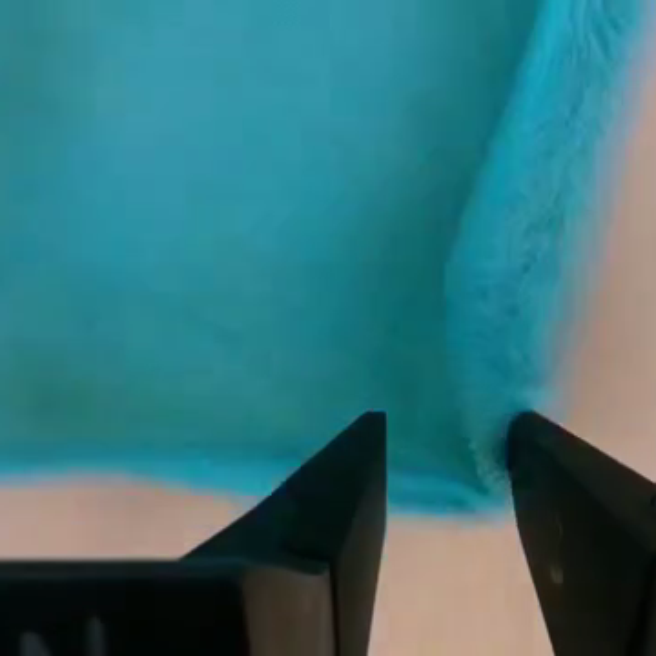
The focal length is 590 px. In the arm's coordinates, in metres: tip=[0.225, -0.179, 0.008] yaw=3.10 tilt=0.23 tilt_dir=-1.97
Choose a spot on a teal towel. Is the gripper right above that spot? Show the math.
Teal towel: pixel (232, 208)
Spot straight below the gripper: (435, 415)
Offset right in the image: about -0.041 m
Offset up in the image: about 0.042 m
Image right, in the arm's axes = (cos(yaw), sin(yaw)) = (cos(3.10), sin(3.10)) = (-0.999, 0.042)
Image up, in the arm's axes = (-sin(yaw), cos(yaw)) = (-0.042, -0.999)
Move = offset right * image right + offset up * image up = -0.041 * (-0.999, 0.042) + 0.042 * (-0.042, -0.999) = (0.039, -0.044) m
Goal = tip + move = (0.225, -0.179) + (0.039, -0.044) = (0.264, -0.223) m
Distance to move = sqrt(0.039^2 + (-0.044)^2) = 0.059 m
Lined up (within 0.02 m)? 0.059 >= 0.02, so no
